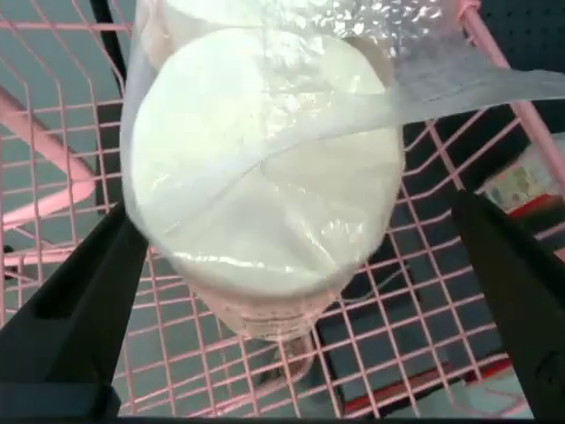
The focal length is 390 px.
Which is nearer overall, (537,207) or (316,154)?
(316,154)

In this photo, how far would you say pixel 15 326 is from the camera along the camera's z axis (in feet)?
0.251

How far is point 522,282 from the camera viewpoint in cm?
9.2

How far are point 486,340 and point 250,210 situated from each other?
1.215ft

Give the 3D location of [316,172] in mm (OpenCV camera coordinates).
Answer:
(8, -10, 97)

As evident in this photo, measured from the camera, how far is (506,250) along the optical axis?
0.098 metres

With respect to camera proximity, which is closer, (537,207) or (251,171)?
(251,171)

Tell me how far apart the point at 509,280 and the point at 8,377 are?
0.359ft

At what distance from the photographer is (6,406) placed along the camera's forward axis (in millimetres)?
61

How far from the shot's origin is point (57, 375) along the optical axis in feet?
0.232

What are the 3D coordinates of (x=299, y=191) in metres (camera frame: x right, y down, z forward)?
(0.004, -0.005, 0.095)

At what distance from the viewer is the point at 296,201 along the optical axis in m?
0.095

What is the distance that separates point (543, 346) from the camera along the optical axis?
85mm

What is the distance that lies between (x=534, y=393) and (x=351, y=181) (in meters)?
0.064

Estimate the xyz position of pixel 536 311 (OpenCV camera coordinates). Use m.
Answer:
(0.056, 0.022, 0.087)

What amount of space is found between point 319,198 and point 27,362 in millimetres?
69

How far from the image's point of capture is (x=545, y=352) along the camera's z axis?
0.276 feet

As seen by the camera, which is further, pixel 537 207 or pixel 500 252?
pixel 537 207

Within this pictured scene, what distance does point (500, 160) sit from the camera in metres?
0.461

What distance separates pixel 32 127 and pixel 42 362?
0.381 meters
